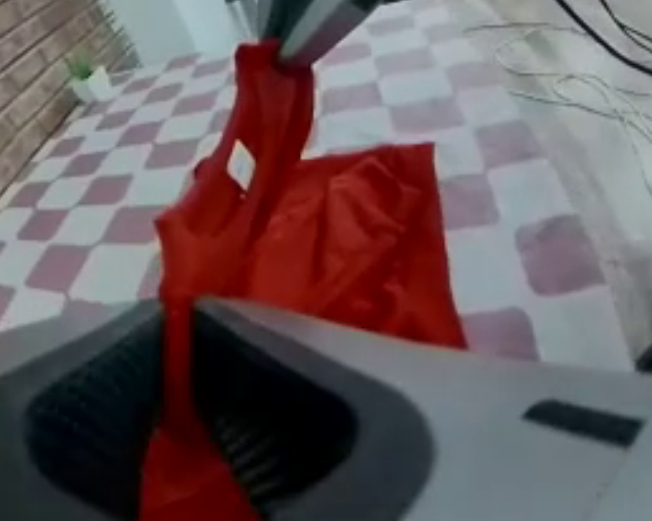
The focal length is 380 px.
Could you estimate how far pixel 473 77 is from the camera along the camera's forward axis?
47.9 centimetres

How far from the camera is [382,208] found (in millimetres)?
361

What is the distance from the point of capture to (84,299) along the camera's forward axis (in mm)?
370

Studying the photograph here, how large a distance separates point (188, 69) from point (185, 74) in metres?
0.020

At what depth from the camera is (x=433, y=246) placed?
336 millimetres

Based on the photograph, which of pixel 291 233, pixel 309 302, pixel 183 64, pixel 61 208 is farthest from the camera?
pixel 183 64

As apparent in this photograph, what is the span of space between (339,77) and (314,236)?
31.1cm

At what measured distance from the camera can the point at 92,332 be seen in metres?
0.086

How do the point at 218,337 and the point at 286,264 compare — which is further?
the point at 286,264

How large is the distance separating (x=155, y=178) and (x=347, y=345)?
462 millimetres

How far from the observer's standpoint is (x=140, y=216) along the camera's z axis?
43.7 cm

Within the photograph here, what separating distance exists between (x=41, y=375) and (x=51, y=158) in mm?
700

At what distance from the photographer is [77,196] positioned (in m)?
0.481

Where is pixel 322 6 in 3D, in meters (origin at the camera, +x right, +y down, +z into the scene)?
(0.007, -0.142, 0.194)

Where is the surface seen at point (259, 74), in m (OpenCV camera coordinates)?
(-0.036, -0.112, 0.214)

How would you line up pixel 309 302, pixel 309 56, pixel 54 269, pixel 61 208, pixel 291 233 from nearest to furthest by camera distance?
1. pixel 309 56
2. pixel 309 302
3. pixel 291 233
4. pixel 54 269
5. pixel 61 208

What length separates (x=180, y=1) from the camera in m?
0.824

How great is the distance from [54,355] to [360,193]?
0.323m

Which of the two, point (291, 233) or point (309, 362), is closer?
point (309, 362)

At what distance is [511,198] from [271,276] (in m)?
0.227

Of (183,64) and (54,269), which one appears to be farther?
(183,64)

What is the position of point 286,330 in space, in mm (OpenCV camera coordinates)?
(-9, 18, 104)

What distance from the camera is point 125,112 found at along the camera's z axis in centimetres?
61.5
